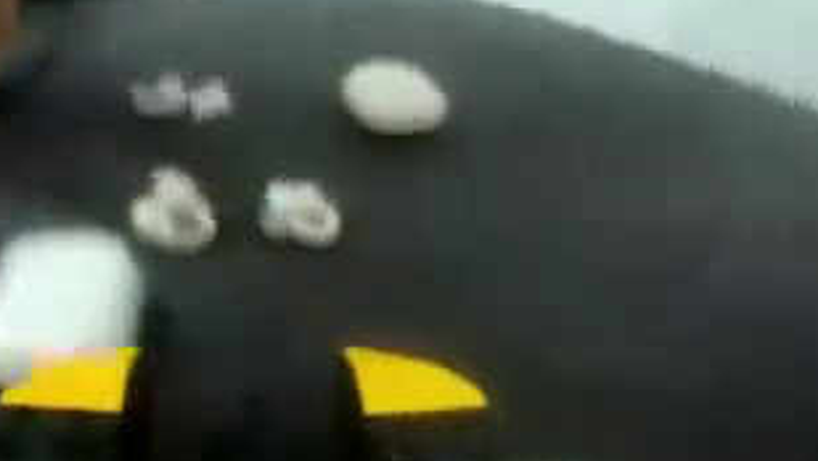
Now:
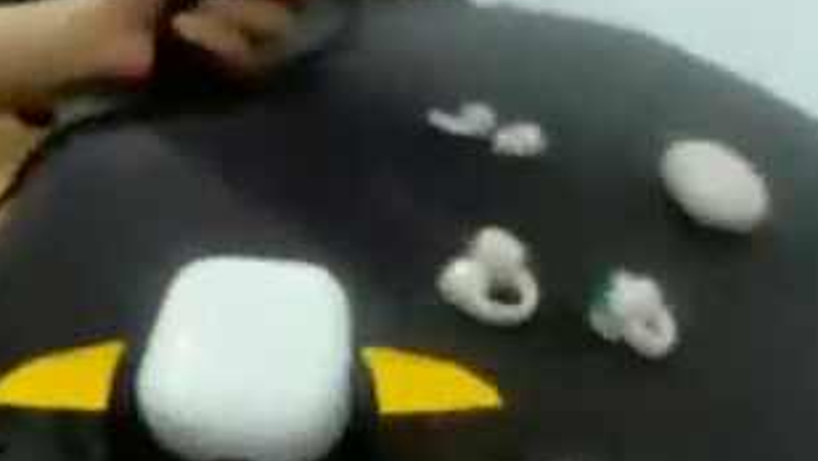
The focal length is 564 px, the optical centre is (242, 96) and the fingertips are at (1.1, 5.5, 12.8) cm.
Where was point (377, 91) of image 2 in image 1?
[88, 84]
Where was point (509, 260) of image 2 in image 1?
[183, 194]
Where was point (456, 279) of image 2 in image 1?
[146, 222]
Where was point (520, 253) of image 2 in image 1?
[191, 185]
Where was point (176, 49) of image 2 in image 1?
out of view
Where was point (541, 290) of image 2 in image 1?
[216, 212]
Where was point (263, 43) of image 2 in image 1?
out of view
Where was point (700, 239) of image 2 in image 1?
[375, 144]
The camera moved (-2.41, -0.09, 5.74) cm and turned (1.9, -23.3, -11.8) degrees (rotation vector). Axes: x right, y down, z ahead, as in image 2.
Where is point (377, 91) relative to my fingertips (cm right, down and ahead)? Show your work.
Match in image 1: (88, 84)
Lens distortion: too large to triangulate
Estimated depth: about 32.2 cm
Right of the camera = (x - centre x) * depth / focal length = (377 - 242) * 32.2 / 564 = 7.7 cm
Down from the camera = (y - centre y) * depth / focal length = (91 - 96) * 32.2 / 564 = -0.3 cm
From the fingertips = (right, down, depth) - fingertips = (7.7, -0.3, 32.2) - (1.1, 5.5, 12.8) = (6.6, -5.8, 19.4) cm
Is that point where the fingertips would close? no
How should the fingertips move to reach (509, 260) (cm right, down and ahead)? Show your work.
Match in image 1: (183, 194)
Lens distortion: too large to triangulate
Estimated depth: about 14.6 cm
Right of the camera: about 7.8 cm
Down from the camera: about 4.8 cm
From the fingertips = (right, down, depth) - fingertips = (7.8, 4.8, 14.6) - (1.1, 5.5, 12.8) = (6.7, -0.7, 1.8) cm
Is that point where the fingertips would close? no
